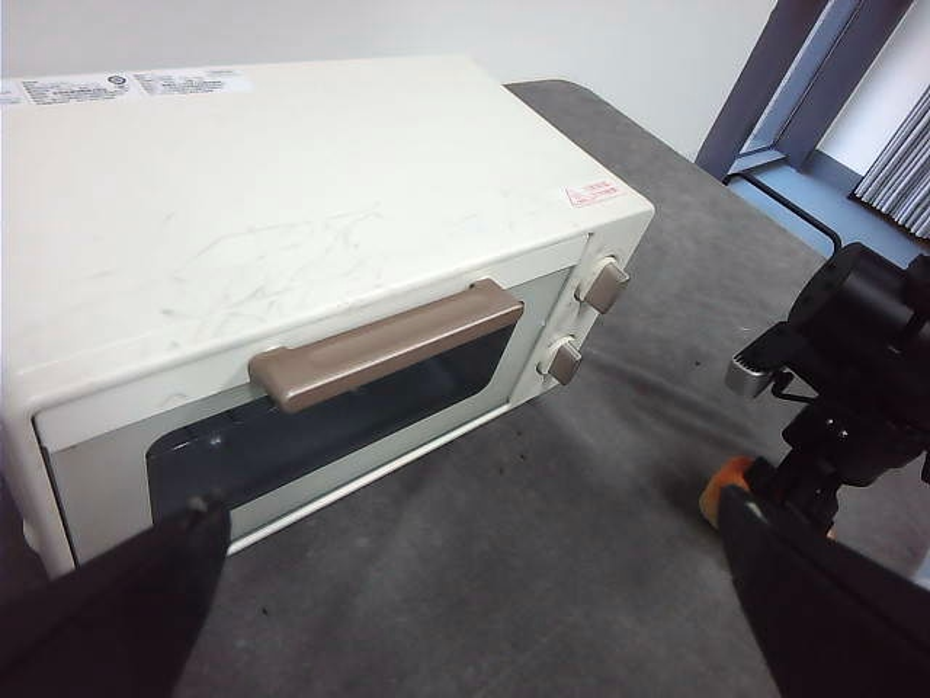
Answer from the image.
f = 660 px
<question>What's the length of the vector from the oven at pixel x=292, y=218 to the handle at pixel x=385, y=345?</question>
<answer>I'd say 80 millimeters.</answer>
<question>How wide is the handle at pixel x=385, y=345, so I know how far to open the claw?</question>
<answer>It measures about 25 millimeters.</answer>
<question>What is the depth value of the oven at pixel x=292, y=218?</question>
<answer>About 314 millimeters from the camera.</answer>
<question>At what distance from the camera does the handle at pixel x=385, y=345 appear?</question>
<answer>Estimated at 290 millimeters.</answer>
